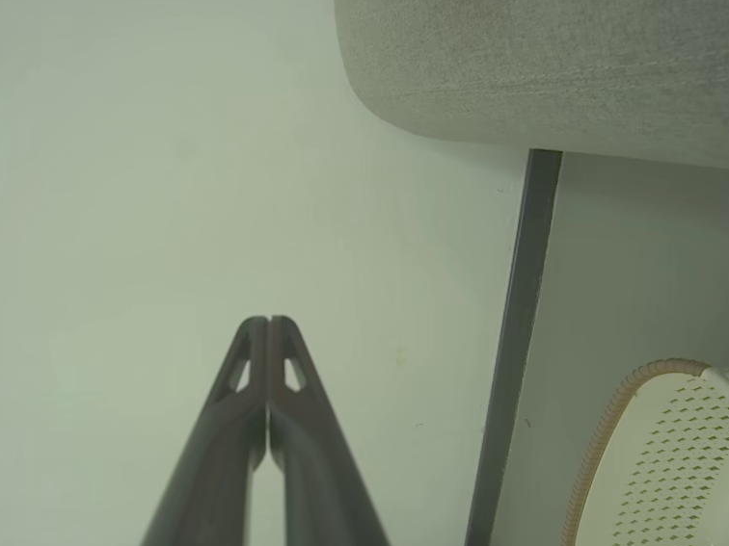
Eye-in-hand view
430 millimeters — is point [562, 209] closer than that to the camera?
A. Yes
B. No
B. No
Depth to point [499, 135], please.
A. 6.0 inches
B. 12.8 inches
B. 12.8 inches
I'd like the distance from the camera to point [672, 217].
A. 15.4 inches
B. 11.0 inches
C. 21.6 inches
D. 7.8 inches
C. 21.6 inches
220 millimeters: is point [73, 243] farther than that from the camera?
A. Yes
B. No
A. Yes
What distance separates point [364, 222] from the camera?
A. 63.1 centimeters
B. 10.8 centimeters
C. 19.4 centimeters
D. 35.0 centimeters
A. 63.1 centimeters
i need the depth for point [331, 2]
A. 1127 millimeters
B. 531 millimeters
B. 531 millimeters
